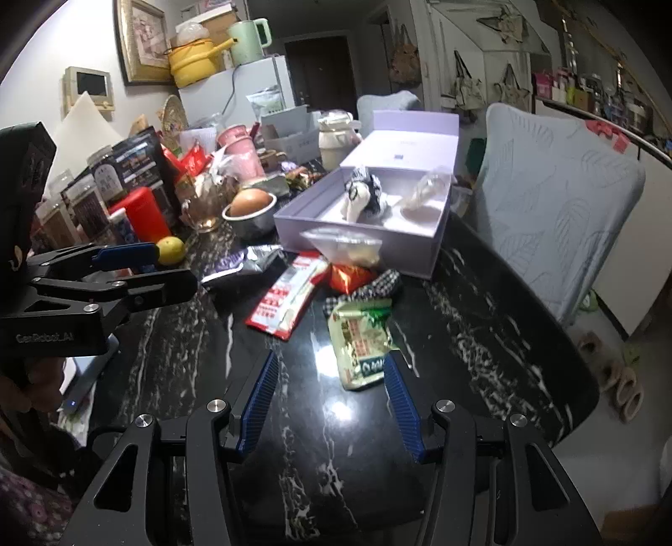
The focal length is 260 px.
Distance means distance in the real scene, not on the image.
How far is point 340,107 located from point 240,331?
4069mm

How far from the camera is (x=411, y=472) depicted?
149mm

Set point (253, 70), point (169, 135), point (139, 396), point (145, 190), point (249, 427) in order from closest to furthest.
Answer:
point (249, 427) < point (139, 396) < point (145, 190) < point (169, 135) < point (253, 70)

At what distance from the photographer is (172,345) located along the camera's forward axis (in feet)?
0.911

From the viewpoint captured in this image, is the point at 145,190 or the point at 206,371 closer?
the point at 206,371

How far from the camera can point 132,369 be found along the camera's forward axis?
253mm

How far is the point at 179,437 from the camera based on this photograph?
0.208 feet

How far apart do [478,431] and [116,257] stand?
0.794 feet

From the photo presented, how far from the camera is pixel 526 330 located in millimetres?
214

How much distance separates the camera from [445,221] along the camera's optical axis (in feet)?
1.221

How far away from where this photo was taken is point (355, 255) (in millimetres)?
277

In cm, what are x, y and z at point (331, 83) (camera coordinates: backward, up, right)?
(-298.2, 303.0, 0.3)

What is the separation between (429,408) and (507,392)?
0.164 meters

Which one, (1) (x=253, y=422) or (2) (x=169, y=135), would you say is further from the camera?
(2) (x=169, y=135)

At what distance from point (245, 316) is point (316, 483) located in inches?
8.09

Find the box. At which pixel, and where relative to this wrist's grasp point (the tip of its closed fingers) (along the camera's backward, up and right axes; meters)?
(403,256), offset (-0.163, 0.071, 0.083)

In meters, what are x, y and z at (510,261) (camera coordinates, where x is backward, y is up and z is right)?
(-0.480, 0.056, 0.402)

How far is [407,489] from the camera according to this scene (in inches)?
5.50

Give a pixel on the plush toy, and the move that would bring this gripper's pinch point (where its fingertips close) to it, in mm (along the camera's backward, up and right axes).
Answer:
(363, 195), offset (-239, 172, 48)
